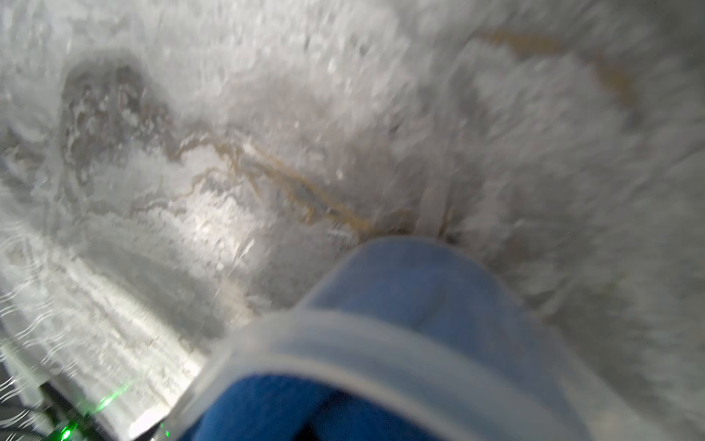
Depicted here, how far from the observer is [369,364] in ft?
0.243

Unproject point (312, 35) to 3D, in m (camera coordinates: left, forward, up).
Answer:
(0.009, 0.074, 0.051)

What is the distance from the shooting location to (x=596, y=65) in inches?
2.06

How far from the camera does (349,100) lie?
7.5 centimetres

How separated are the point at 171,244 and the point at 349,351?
0.353ft

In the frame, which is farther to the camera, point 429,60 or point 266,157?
point 266,157

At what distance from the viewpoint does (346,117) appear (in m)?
0.076

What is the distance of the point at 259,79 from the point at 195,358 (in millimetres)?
154

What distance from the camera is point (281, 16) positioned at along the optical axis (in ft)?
0.248

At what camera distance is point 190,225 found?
0.388 ft

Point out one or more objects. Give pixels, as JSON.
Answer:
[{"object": "cloth", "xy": [274, 412]}]

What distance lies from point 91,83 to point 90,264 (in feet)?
0.394

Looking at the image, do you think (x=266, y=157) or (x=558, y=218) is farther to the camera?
(x=266, y=157)

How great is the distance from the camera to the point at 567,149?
0.058 metres

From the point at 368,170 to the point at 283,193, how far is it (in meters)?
0.034

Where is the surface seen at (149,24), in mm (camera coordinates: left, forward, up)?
(75, 95, 69)

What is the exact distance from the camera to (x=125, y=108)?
11.3cm

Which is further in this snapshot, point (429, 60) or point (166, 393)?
point (166, 393)
